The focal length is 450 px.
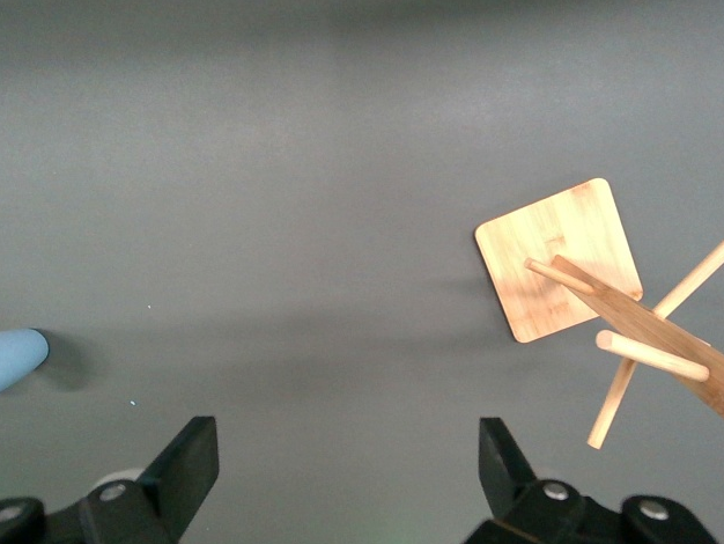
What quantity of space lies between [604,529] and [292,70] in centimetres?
53.5

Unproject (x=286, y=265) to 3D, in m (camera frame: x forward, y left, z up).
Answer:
(0.573, 0.096, 0.008)

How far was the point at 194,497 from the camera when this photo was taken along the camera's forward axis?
134 millimetres

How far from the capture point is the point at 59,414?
0.655 metres

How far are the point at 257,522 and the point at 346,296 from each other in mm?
377

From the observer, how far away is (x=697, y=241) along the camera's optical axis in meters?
0.518

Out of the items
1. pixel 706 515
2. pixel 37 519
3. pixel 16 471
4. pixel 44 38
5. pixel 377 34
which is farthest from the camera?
pixel 16 471

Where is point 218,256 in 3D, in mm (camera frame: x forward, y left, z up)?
(580, 186, 20)

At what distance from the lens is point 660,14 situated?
0.475 metres

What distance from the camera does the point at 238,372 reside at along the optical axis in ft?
2.007

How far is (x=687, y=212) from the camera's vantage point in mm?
513

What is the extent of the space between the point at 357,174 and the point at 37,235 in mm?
438

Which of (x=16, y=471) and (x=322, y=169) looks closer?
(x=322, y=169)

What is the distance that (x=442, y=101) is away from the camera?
20.25 inches

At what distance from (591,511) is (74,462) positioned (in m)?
0.783

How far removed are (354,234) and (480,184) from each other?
0.163 m

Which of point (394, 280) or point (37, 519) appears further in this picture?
point (394, 280)

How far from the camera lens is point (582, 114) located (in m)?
0.502

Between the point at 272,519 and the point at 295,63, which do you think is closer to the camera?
the point at 295,63

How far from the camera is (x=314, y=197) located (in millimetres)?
551

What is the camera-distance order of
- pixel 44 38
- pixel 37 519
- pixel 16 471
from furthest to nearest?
pixel 16 471 > pixel 44 38 > pixel 37 519

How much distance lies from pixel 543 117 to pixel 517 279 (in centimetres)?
18.9

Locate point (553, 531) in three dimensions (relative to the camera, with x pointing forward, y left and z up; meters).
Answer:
(0.090, -0.039, -0.053)
